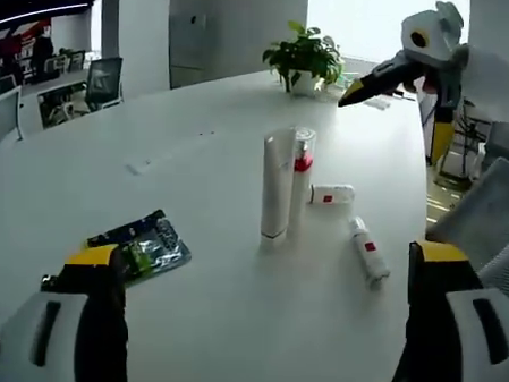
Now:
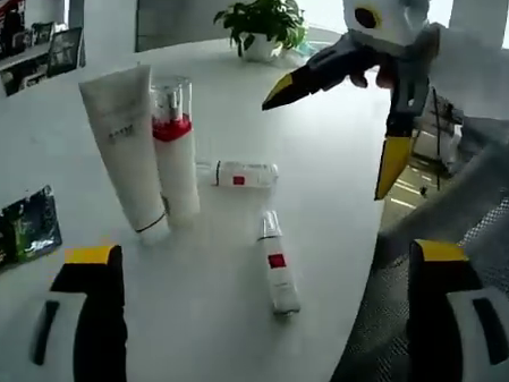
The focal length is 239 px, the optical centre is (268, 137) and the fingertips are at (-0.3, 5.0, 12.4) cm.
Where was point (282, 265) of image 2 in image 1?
[373, 249]
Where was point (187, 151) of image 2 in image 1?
[308, 178]
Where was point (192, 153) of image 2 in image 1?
[310, 179]
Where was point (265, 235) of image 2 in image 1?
[357, 233]
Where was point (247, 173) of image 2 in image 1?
[334, 193]
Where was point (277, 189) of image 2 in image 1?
[354, 204]
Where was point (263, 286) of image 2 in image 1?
[359, 265]
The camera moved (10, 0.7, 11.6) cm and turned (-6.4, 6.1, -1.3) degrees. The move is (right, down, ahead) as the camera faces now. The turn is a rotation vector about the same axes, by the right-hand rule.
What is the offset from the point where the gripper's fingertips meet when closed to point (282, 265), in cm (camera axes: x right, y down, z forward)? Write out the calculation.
Same point in image 1: (373, 249)
Lens distortion: too large to triangulate
Depth ≈ 19.9 cm
Right of the camera ≈ 1.3 cm
Down from the camera ≈ 11.9 cm
From the fingertips = (right, down, depth) - fingertips = (1.3, 11.9, 19.9) - (-0.3, 5.0, 12.4) = (1.6, 6.9, 7.5) cm
Between the fingers? no
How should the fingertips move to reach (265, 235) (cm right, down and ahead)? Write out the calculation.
Same point in image 1: (357, 233)
Lens distortion: too large to triangulate
Depth ≈ 23.1 cm
Right of the camera ≈ -0.3 cm
Down from the camera ≈ 10.1 cm
From the fingertips = (right, down, depth) - fingertips = (-0.3, 10.1, 23.1) - (-0.3, 5.0, 12.4) = (0.0, 5.1, 10.7) cm
Between the fingers? no
